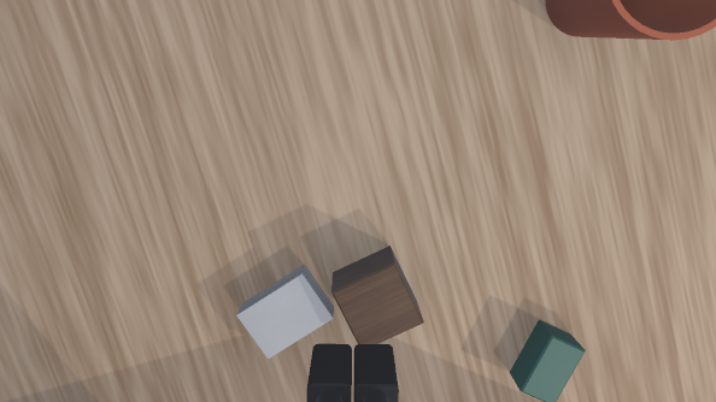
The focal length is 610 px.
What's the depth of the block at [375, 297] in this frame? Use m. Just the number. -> 0.37
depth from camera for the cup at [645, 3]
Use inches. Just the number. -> 14
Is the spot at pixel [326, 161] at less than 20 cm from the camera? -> no
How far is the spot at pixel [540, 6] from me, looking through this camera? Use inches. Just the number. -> 15
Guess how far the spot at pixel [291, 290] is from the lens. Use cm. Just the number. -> 39
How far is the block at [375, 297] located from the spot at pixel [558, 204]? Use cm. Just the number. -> 14
